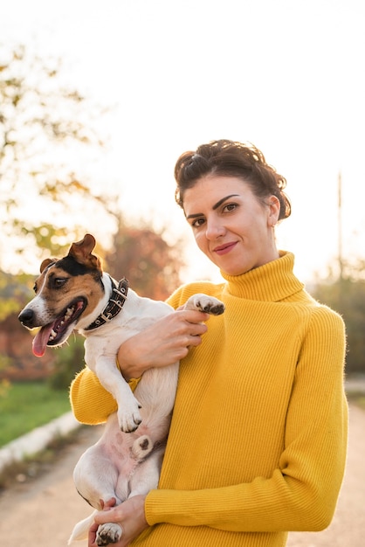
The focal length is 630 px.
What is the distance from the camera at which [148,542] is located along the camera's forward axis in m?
2.23

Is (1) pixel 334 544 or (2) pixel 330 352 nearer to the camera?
(2) pixel 330 352

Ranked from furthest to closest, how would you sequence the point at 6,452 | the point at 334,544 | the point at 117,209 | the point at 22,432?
1. the point at 117,209
2. the point at 22,432
3. the point at 6,452
4. the point at 334,544

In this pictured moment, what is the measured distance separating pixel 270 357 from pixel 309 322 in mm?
188

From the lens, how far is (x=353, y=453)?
8953mm

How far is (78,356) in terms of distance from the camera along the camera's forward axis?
19.2 metres

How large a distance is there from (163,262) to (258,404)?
22.5 m

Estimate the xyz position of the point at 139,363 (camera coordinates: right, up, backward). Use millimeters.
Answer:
(-184, -384, -2656)

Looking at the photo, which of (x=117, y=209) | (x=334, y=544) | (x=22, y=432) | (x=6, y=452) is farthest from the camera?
(x=117, y=209)

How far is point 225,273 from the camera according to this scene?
8.68 feet

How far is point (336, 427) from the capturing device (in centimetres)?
209

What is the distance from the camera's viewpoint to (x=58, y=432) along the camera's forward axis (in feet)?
33.4

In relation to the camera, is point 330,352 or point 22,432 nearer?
point 330,352

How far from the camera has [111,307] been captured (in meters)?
2.85

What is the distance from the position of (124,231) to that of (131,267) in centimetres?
157

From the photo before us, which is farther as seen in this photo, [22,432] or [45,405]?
[45,405]

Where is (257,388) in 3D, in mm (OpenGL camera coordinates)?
(264, -407, -2215)

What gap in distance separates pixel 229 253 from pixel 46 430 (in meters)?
8.66

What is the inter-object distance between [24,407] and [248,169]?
43.9 feet

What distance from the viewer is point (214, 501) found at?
210 centimetres

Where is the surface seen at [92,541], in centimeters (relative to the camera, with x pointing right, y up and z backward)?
(-34, -101, -237)

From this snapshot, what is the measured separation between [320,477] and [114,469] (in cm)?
108

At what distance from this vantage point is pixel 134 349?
8.70ft
